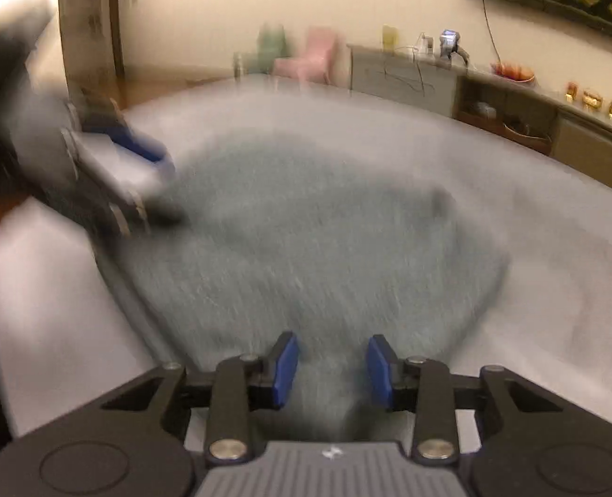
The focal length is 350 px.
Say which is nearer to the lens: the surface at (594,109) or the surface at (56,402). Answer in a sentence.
Comparing the surface at (594,109) and the surface at (56,402), the smaller distance from the camera belongs to the surface at (56,402).
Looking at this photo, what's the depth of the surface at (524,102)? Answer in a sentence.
The z-distance from the camera to the surface at (524,102) is 1.353 m.
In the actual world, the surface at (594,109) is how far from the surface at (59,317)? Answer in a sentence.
The distance from the surface at (594,109) to the surface at (59,317) is 1.992 m.
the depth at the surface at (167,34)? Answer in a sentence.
The scene depth at the surface at (167,34) is 3.145 m.
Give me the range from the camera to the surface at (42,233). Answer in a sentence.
The surface at (42,233) appears at a camera distance of 0.305 m.
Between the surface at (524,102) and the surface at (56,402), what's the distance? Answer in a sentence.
The surface at (56,402) lies at a distance from the surface at (524,102) of about 1.872 m.
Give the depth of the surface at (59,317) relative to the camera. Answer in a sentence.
From the lens, the surface at (59,317) is about 0.216 m away.
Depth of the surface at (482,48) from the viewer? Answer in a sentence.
Measured from the camera, the surface at (482,48) is 1.472 m away.
